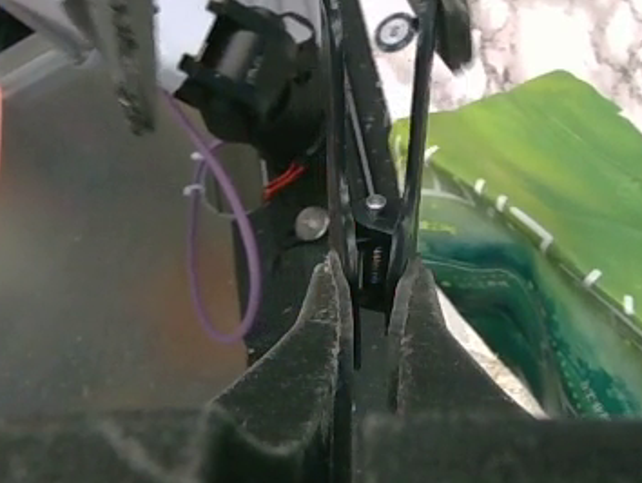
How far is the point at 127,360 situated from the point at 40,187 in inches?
10.08

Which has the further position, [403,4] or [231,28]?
[403,4]

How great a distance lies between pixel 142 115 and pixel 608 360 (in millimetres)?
234

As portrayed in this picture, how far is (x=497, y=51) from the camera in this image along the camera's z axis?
552 mm

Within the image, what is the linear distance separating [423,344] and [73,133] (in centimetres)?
75.8

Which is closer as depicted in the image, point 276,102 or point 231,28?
point 231,28

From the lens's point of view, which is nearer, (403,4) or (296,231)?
(296,231)

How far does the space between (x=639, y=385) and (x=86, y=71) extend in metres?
0.71

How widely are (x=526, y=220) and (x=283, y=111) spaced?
0.31m

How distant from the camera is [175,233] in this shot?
660 millimetres

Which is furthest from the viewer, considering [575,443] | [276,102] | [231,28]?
[276,102]

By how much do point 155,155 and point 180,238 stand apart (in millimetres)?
106

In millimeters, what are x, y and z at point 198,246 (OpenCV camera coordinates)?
(-104, 3, 639)

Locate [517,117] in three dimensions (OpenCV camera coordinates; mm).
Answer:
(98, -62, 343)

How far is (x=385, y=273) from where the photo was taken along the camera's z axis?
14.2 cm

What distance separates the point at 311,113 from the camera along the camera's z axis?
0.58m

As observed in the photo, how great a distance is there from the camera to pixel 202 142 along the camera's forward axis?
0.65 meters

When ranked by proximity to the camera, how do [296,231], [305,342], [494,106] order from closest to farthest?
[305,342], [494,106], [296,231]

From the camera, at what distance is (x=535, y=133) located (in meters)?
0.33

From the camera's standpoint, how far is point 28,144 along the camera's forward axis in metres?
0.83

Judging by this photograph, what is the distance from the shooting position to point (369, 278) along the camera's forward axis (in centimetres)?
14.1

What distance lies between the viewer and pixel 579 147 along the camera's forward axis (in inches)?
12.79

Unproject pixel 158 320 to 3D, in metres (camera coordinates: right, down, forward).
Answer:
(-0.135, 0.066, 0.632)
